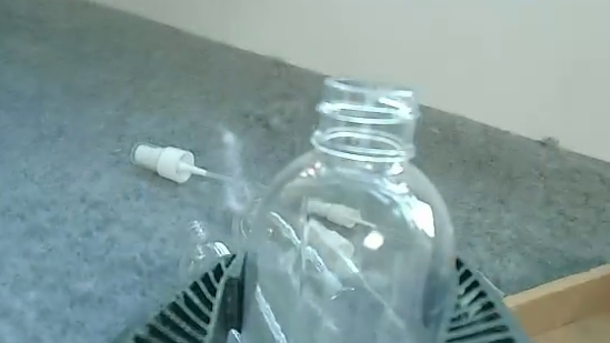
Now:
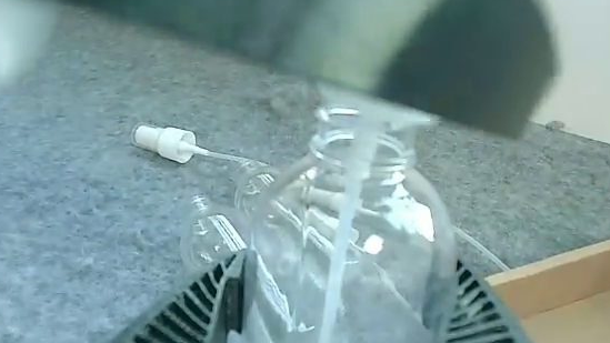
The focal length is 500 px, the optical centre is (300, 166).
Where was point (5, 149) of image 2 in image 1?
[6, 169]
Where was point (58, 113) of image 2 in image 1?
[58, 131]
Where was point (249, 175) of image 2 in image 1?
[247, 198]
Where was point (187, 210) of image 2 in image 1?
[185, 234]
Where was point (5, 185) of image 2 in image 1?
[6, 207]
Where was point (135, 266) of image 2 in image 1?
[134, 291]
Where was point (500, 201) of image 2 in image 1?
[494, 221]
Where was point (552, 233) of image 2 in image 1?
[544, 256]
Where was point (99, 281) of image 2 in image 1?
[99, 307]
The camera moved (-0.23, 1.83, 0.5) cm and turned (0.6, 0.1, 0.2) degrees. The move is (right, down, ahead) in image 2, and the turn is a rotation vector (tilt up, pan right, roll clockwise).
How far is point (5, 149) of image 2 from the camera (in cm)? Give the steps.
Match in image 1: (6, 169)
Lens distortion: small
With the camera's turn undone = (6, 169) rotated by (-0.6, -0.1, -0.2) degrees = (5, 175)
Shift in y = 175 - 149 = 26 px
Pixels from centre = 175 - 166 = 9 px
Depth = (focal length * move down - pixels from centre * move ahead) / shift = (500 * 1.83 - 9 * 0.5) / 26 = (915 - 4.5) / 26 = 910.5 / 26 = 35.0 cm
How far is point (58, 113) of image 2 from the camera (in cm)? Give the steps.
Match in image 1: (58, 131)
Lens distortion: small
With the camera's turn undone = (58, 131) rotated by (-0.6, -0.1, -0.2) degrees = (57, 137)
Shift in y = 137 - 113 = 24 px
Pixels from centre = 137 - 166 = -29 px
Depth = (focal length * move down - pixels from centre * move ahead) / shift = (500 * 1.83 - (-29) * 0.5) / 24 = (915 - (-14.5)) / 24 = 929.5 / 24 = 38.7 cm
